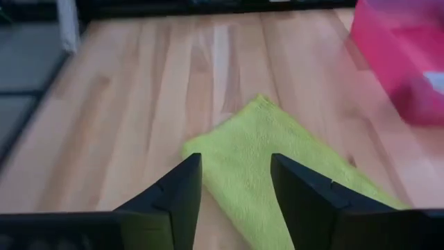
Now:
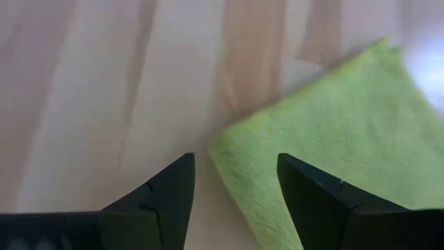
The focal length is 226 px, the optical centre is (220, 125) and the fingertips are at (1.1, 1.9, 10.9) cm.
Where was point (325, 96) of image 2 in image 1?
[235, 124]
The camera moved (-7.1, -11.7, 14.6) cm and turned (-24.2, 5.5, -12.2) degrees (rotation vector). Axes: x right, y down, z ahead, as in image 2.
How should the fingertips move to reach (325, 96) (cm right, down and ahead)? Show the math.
Same point in image 1: (235, 124)
Lens distortion: small
With the camera's turn undone = (235, 124) rotated by (24.2, -5.5, 12.2) degrees = (224, 24)
Disparity in x = 224 - 325 = -101 px
Pixels from centre = 224 - 220 = 4 px
Depth = (focal length · move right - pixels from centre · move ahead) / disparity = (226 · (-7.1) - 4 · 14.6) / (-101) = (-1604.6 - 58.4) / (-101) = -1663 / (-101) = 16.5 cm
Right of the camera = (x - centre x) · depth / focal length = (325 - 220) · 16.5 / 226 = 7.7 cm
Down from the camera = (y - centre y) · depth / focal length = (96 - 125) · 16.5 / 226 = -2.1 cm
From the fingertips = (right, down, depth) - fingertips = (7.7, -2.1, 16.5) - (1.1, 1.9, 10.9) = (6.6, -4.0, 5.6) cm
Between the fingers? no
